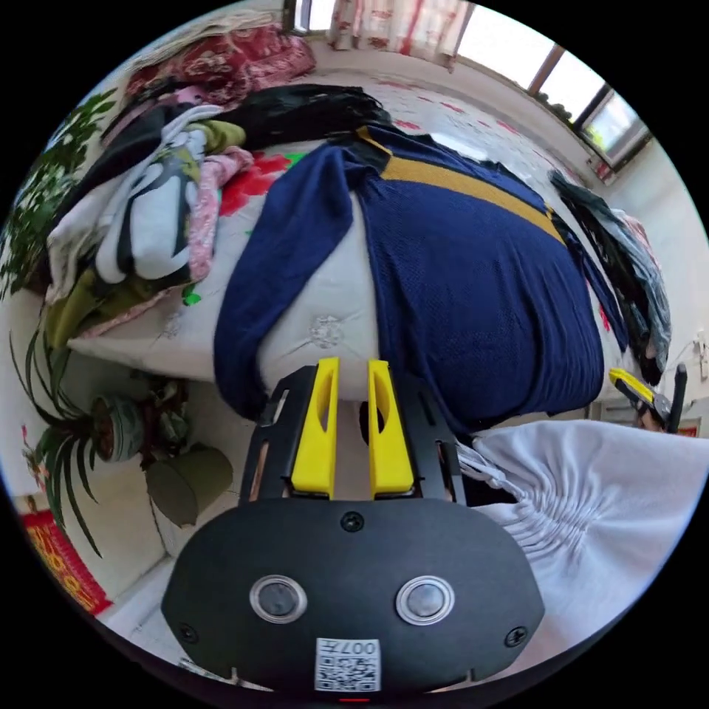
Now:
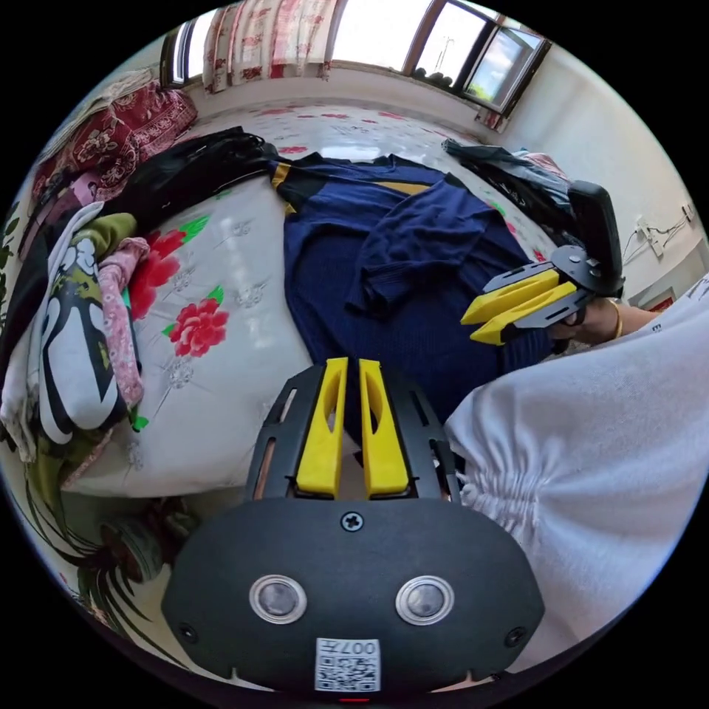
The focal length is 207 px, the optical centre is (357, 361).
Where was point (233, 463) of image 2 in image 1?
[265, 361]
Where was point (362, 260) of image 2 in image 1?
[447, 239]
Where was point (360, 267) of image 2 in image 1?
[443, 244]
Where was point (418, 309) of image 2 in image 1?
[481, 300]
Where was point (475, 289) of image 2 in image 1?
[536, 308]
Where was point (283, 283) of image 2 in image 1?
[371, 230]
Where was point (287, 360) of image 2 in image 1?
[354, 290]
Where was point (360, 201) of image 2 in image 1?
[459, 191]
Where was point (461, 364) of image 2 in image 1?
[501, 364]
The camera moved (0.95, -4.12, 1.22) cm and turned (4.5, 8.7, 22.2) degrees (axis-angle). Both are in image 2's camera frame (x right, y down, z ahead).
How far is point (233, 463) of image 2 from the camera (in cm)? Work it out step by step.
In image 1: (265, 361)
Lens distortion: too large to triangulate
Depth by eye ≈ 15.7 cm
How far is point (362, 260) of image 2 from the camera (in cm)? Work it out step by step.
In image 1: (447, 239)
Lens distortion: too large to triangulate
Depth by eye ≈ 24.4 cm
